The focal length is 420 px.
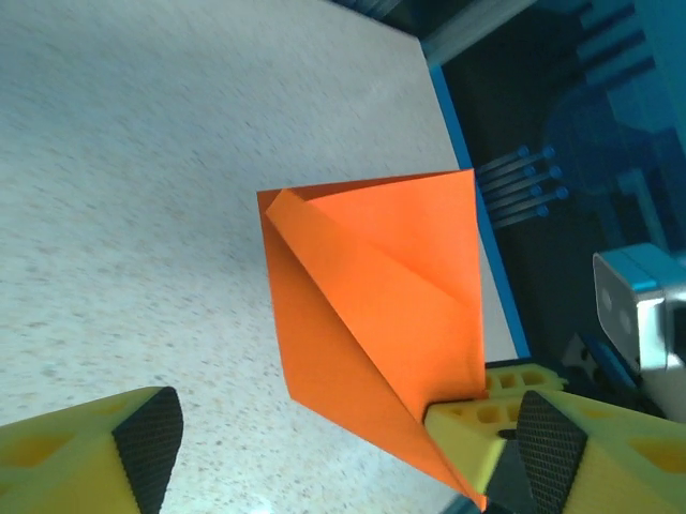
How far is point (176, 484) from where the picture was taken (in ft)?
1.027

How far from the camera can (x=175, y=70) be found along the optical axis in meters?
0.405

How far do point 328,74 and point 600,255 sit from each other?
18.64 inches

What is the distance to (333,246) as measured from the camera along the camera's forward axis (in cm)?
16.2

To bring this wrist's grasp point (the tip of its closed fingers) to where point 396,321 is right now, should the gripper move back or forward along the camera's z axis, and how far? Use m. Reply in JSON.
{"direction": "forward", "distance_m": 0.086}

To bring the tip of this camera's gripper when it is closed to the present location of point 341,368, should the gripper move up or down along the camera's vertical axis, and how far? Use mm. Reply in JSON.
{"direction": "down", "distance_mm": 20}

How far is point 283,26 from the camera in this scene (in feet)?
1.731

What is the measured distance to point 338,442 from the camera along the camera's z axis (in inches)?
16.63

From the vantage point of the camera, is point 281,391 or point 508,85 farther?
point 508,85

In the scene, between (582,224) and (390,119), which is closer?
(390,119)

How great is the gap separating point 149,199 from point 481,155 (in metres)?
0.635

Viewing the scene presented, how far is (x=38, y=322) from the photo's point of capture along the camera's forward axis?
281 mm

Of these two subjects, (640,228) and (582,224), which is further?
(582,224)

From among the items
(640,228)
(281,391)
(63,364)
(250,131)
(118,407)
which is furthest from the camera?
(640,228)

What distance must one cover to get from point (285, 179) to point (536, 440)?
41.2 cm

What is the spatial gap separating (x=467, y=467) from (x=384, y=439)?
0.044 m

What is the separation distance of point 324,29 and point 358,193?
20.26 inches

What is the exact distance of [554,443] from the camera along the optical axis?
0.258 feet

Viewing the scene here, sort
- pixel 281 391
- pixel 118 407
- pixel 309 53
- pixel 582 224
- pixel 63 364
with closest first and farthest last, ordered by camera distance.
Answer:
pixel 118 407
pixel 63 364
pixel 281 391
pixel 309 53
pixel 582 224

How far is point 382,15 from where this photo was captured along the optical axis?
2.247 feet

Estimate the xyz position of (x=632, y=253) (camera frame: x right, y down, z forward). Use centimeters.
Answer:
(12.5, -0.1, 17.8)

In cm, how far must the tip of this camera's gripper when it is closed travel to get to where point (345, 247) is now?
7.9

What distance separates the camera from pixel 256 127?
456 mm

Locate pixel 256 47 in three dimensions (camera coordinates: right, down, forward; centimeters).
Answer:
(-10.1, -24.5, 48.6)

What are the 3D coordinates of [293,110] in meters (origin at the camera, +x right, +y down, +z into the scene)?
(-0.060, -0.175, 0.500)

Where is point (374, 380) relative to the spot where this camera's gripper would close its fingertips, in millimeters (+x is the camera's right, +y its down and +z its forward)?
(14, 25, 106)

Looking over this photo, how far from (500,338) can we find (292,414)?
1.418 ft
